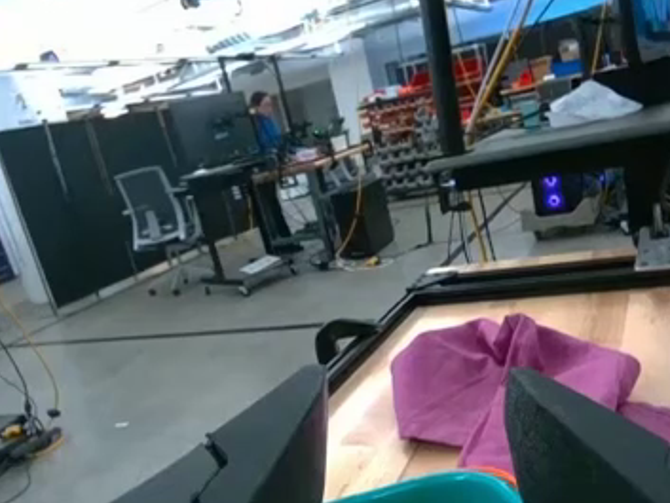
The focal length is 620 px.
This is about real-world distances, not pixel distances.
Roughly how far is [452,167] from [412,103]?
3793mm

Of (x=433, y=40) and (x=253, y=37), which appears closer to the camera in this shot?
(x=433, y=40)

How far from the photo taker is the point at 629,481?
6.3 cm

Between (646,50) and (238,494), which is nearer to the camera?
(238,494)

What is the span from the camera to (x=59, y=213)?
4.567 metres

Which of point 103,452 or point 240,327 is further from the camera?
point 240,327

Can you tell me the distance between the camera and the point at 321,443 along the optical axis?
9.3cm

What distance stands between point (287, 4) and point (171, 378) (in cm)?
339.4

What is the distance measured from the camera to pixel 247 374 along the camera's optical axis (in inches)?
108.96

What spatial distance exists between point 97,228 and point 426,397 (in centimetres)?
460.3

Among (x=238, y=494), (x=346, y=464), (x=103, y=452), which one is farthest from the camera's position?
(x=103, y=452)

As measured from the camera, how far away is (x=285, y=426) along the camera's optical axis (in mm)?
79

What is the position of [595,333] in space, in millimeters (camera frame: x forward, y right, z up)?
(610, 265, -83)

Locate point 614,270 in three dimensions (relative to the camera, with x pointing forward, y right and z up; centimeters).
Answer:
(72.1, 33.5, -2.3)

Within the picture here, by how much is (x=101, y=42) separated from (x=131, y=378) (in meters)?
3.038

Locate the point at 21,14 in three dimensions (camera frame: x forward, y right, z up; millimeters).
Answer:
(4687, -2294, 1736)

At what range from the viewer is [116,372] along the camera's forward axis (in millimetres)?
3232

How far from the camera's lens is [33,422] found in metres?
2.675

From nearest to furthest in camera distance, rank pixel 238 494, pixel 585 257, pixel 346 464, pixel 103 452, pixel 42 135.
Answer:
pixel 238 494, pixel 346 464, pixel 585 257, pixel 103 452, pixel 42 135

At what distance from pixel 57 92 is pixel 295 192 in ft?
6.882

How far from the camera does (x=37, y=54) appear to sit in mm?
4786

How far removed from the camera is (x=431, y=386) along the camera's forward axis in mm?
537

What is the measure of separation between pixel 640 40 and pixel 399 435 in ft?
3.402
